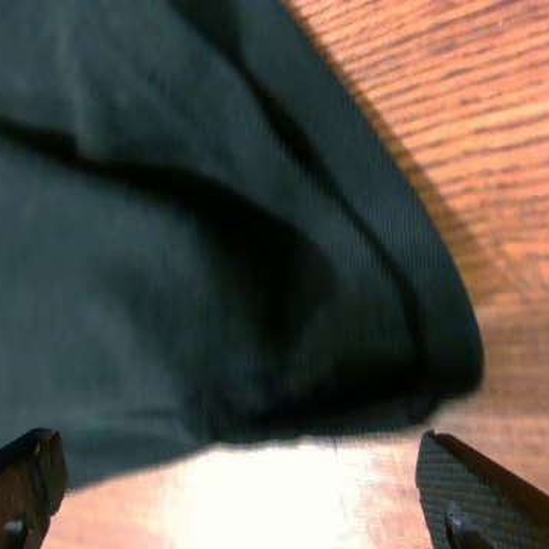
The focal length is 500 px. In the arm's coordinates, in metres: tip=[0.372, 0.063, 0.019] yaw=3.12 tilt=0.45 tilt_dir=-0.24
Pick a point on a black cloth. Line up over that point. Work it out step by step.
Black cloth: at (101, 246)
Spot straight below the gripper: (295, 377)
Gap right in the picture ≈ -0.058 m
Gap up in the picture ≈ 0.026 m
Picture right, in the arm's axes = (cos(yaw), sin(yaw)) = (cos(3.12), sin(3.12)) = (-1.000, 0.022)
Picture up, in the arm's axes = (-sin(yaw), cos(yaw)) = (-0.022, -1.000)
Move = gap right · picture right + gap up · picture up = -0.058 · (-1.000, 0.022) + 0.026 · (-0.022, -1.000) = (0.057, -0.027) m
Target = tip + move = (0.372, 0.063) + (0.057, -0.027) = (0.429, 0.036) m
Length of the move = √(0.057² + (-0.027)²) = 0.063 m
Lined up to begin with (within 0.02 m)? 0.063 ≥ 0.02, so no
